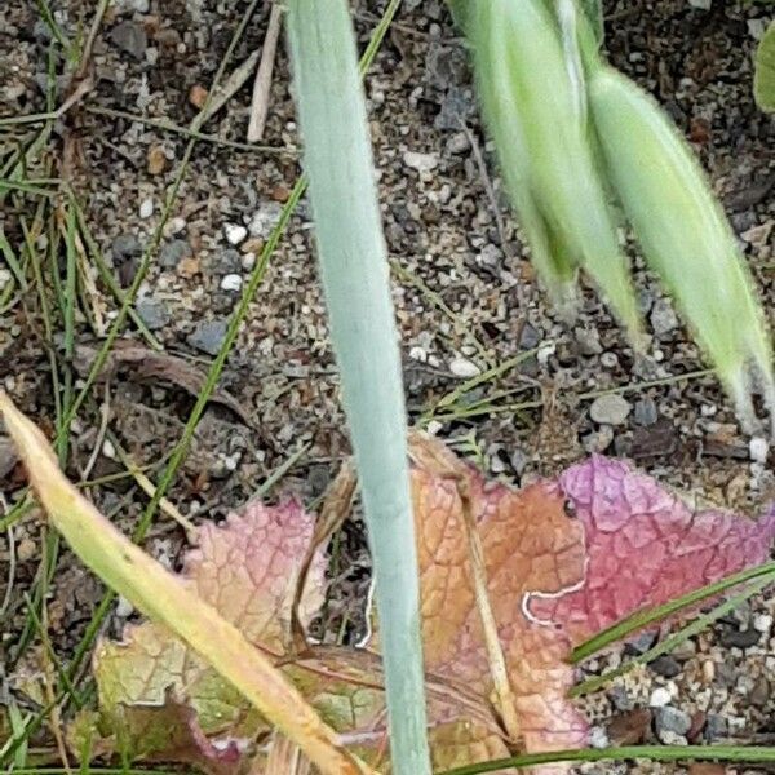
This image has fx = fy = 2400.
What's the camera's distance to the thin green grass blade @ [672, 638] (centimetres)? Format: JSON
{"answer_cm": 20.6}
